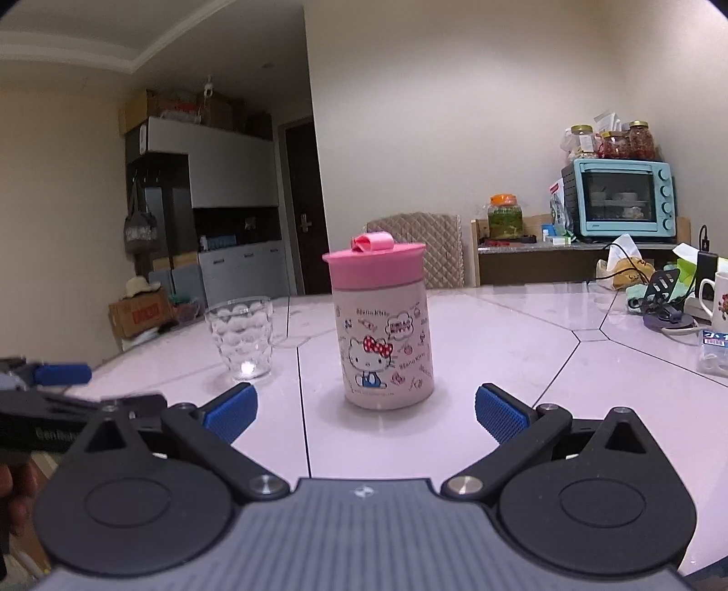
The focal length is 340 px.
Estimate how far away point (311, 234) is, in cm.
330.9
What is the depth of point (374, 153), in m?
1.50
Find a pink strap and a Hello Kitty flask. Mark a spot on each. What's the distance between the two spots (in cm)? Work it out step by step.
Pink strap: pixel (375, 241), depth ~ 27.3 cm
Hello Kitty flask: pixel (377, 280), depth ~ 26.4 cm
Difference across the image ~ 3.3 cm
Depth difference = 27.3 - 26.4 = 0.9 cm
Straight-line distance = sqrt(difference across the image**2 + depth difference**2) = sqrt(3.3**2 + 0.9**2) = 3.4 cm
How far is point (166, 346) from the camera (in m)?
0.56
